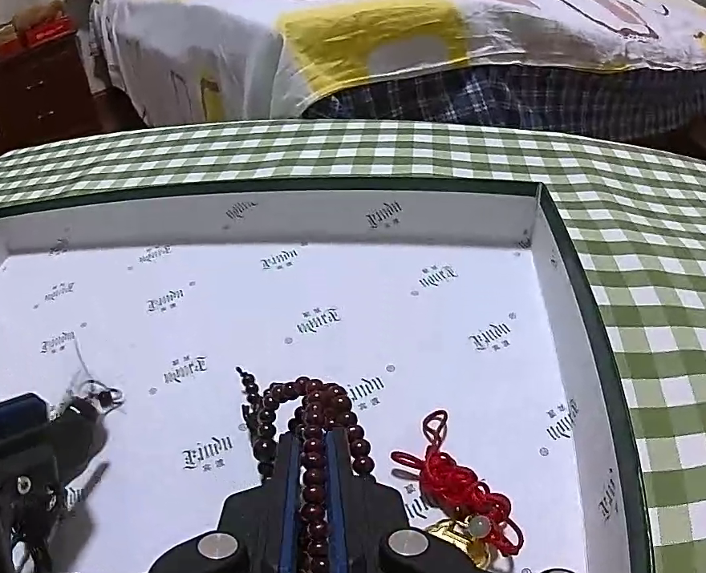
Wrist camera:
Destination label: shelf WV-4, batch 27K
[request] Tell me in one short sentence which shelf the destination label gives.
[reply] The label gives shelf WV-4.
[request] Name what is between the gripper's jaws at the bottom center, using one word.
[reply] Beads
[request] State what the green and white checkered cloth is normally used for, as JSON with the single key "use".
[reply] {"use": "covering a table"}
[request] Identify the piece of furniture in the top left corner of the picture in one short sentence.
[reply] It is a brown wooden cabinet with drawers.
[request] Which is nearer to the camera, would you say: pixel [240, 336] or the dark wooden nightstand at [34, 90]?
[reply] The closer one is pixel [240, 336].
